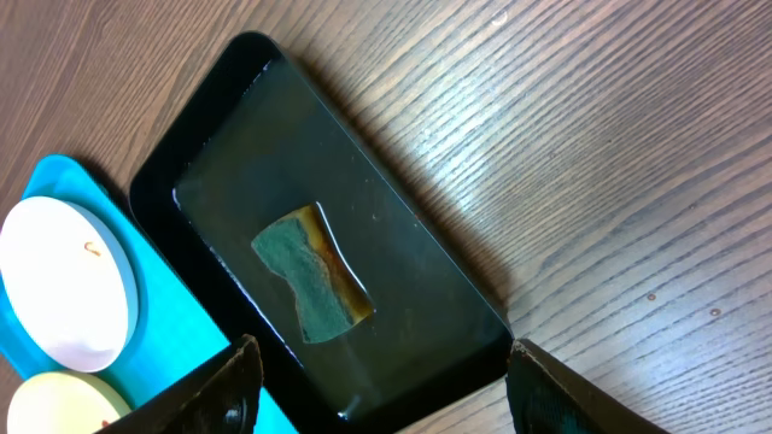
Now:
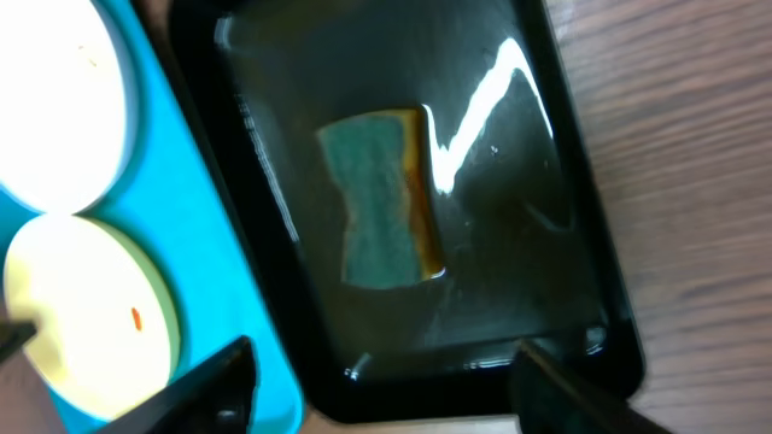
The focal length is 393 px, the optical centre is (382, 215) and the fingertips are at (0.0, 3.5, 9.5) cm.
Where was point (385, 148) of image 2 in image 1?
[293, 240]
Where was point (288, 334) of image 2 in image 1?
[282, 397]
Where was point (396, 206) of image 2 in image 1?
[318, 275]
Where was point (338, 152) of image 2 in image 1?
[267, 253]
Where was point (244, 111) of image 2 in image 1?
[206, 244]
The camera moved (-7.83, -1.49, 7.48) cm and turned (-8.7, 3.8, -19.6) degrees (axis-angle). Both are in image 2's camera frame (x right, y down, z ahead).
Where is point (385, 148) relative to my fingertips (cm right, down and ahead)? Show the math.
Match in image 1: (293, 240)
Lens distortion: small
Without the rotation = (293, 240) rotated by (8.7, -3.8, 19.6) degrees = (272, 145)
Parallax in x = 272 - 385 = -113 px
Pixels from centre = 272 - 382 = -110 px
Depth = (focal length * move right - pixels from centre * move ahead) / parallax = (393 * (-7.83) - (-110) * 7.48) / (-113) = (-3077.19 - (-822.8)) / (-113) = -2254.39 / (-113) = 20.0 cm
Right of the camera = (x - centre x) * depth / focal length = (385 - 382) * 20.0 / 393 = 0.2 cm
Down from the camera = (y - centre y) * depth / focal length = (148 - 215) * 20.0 / 393 = -3.4 cm
From the fingertips = (right, down, depth) - fingertips = (0.2, -3.4, 20.0) - (0.0, 3.5, 9.5) = (0.2, -6.9, 10.5) cm
Between the fingers? no
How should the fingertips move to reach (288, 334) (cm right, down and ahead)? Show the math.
Match in image 1: (282, 397)
Lens distortion: small
Without the rotation = (282, 397) rotated by (8.7, -3.8, 19.6) degrees = (215, 287)
Parallax in x = 215 - 288 = -73 px
Pixels from centre = 215 - 382 = -167 px
Depth = (focal length * move right - pixels from centre * move ahead) / parallax = (393 * (-7.83) - (-167) * 7.48) / (-73) = (-3077.19 - (-1249.16)) / (-73) = -1828.03 / (-73) = 25.0 cm
Right of the camera = (x - centre x) * depth / focal length = (288 - 382) * 25.0 / 393 = -6.0 cm
Down from the camera = (y - centre y) * depth / focal length = (334 - 215) * 25.0 / 393 = 7.6 cm
From the fingertips = (right, down, depth) - fingertips = (-6.0, 7.6, 25.0) - (0.0, 3.5, 9.5) = (-6.0, 4.1, 15.5) cm
Between the fingers? no
